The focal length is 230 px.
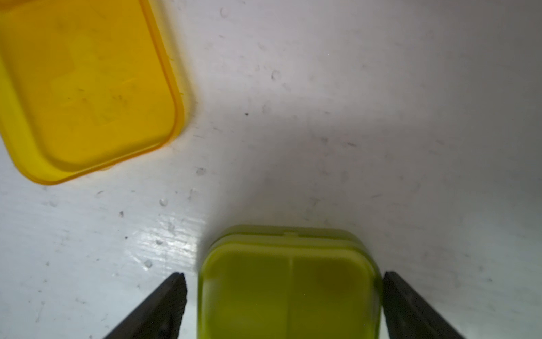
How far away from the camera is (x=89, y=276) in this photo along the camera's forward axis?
11.5 cm

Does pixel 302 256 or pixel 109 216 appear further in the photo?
pixel 109 216

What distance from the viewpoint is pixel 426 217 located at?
0.10 meters

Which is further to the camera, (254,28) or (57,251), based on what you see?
(57,251)

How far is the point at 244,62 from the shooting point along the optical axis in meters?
0.09

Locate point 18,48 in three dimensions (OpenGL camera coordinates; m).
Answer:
(-0.103, 0.046, -0.096)

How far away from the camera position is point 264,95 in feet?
0.31

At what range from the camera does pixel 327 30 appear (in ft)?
0.29

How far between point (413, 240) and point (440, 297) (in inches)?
1.16

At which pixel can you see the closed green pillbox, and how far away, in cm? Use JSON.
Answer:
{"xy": [289, 298], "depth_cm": 8.8}

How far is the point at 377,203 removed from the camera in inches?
3.94

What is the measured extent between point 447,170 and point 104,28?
15.3 centimetres

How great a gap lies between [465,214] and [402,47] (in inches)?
2.89

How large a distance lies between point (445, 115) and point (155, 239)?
137 millimetres

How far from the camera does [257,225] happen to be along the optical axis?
10.6cm

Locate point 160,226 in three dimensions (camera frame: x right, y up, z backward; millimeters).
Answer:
(-50, -24, -109)

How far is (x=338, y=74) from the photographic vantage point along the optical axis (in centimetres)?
9.2
